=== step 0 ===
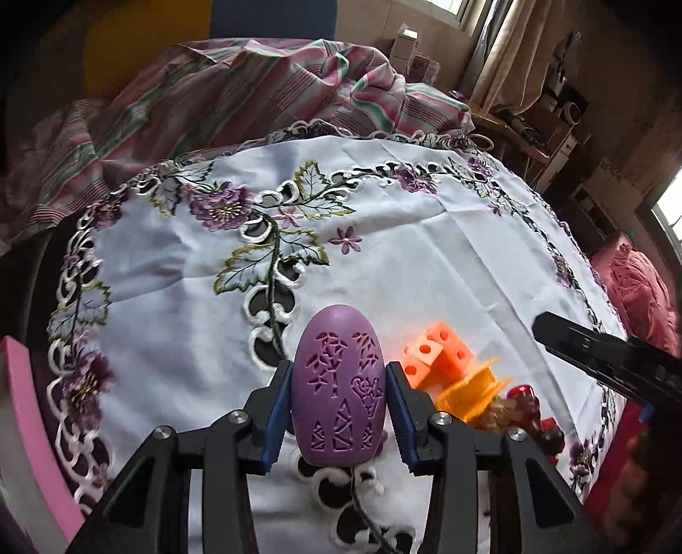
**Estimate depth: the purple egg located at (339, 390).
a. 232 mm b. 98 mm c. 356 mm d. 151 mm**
b

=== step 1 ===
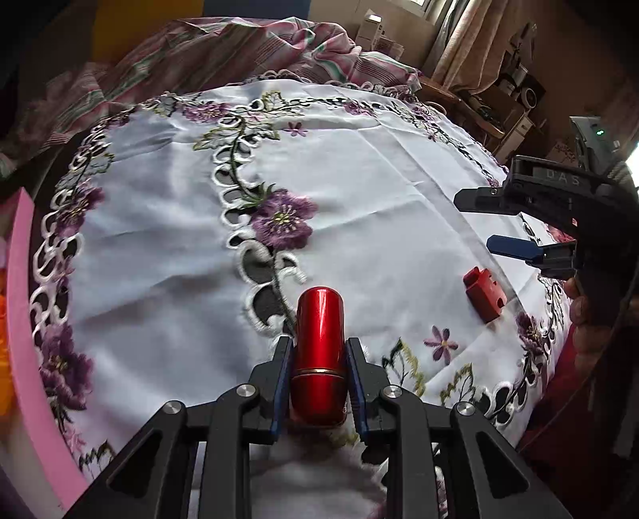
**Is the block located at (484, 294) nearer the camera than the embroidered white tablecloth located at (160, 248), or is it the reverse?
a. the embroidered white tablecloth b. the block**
a

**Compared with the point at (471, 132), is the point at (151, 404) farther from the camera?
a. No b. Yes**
a

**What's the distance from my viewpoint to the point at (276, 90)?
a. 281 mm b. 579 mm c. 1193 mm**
a

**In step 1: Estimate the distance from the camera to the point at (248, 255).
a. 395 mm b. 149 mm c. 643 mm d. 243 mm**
b

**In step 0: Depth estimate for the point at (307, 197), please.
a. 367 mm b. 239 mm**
b

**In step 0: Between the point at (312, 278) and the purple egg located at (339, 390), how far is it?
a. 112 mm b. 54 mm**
a

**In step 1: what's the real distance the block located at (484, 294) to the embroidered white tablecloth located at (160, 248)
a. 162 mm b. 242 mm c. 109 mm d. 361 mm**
b

